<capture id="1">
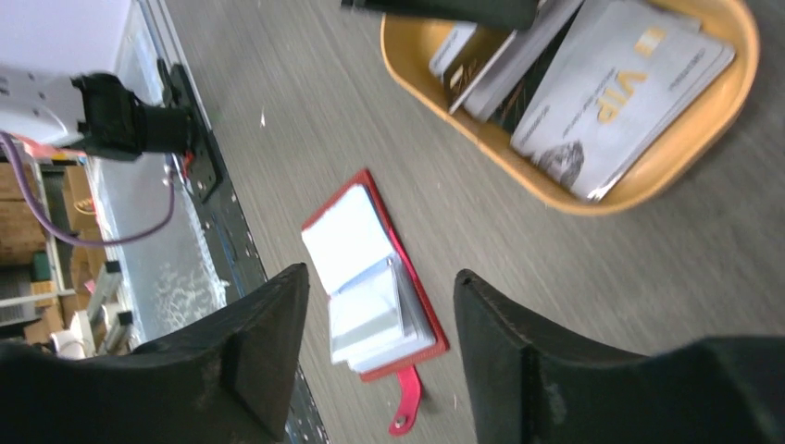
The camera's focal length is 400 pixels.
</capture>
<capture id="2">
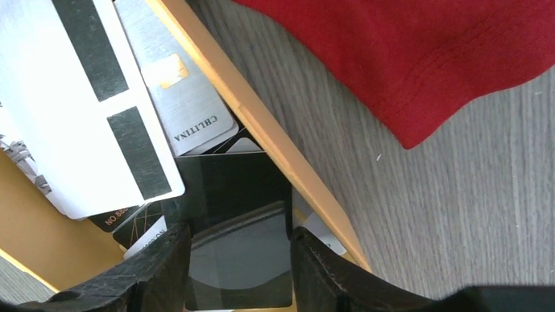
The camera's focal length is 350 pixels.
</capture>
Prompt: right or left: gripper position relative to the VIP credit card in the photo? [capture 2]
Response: right

